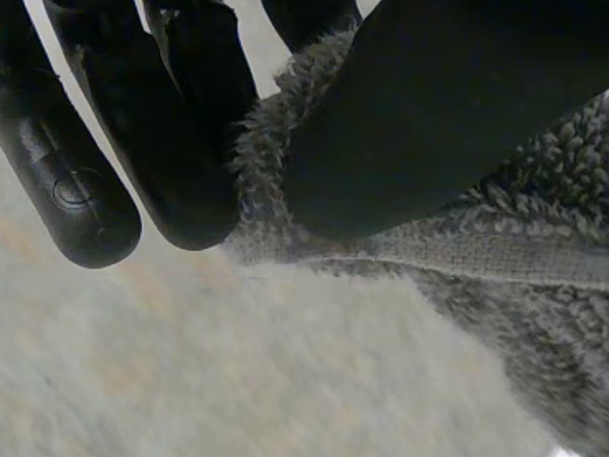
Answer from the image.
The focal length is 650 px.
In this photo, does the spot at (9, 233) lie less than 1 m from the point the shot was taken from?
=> yes
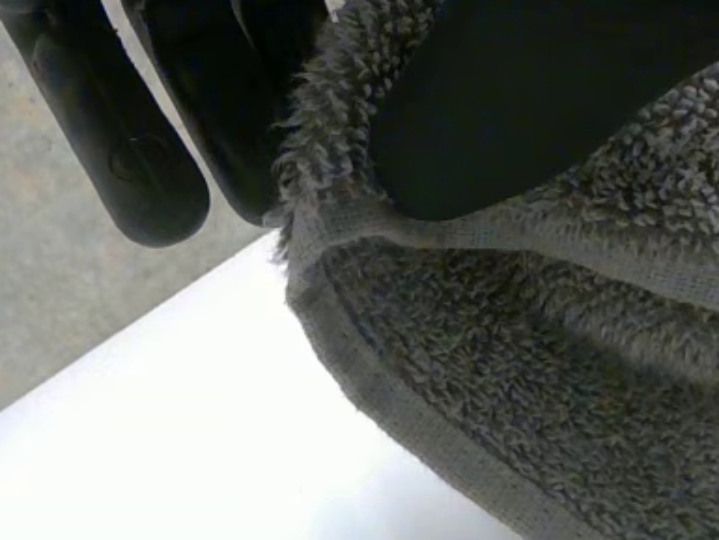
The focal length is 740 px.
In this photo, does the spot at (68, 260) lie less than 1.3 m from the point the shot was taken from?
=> yes
